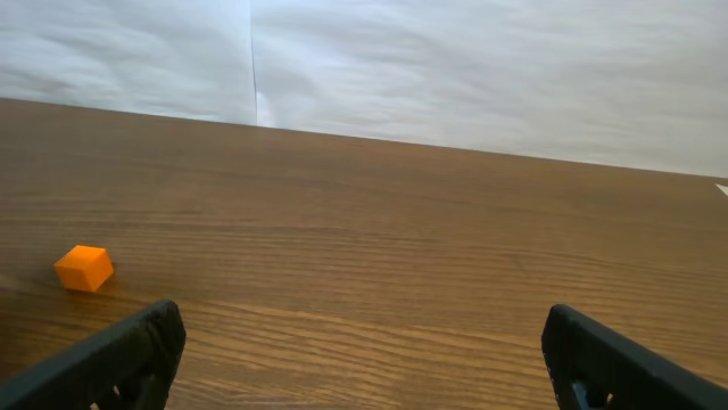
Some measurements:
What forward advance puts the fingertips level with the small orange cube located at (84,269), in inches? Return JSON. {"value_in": 7}
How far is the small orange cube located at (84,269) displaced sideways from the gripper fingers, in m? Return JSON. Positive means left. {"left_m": 0.23}
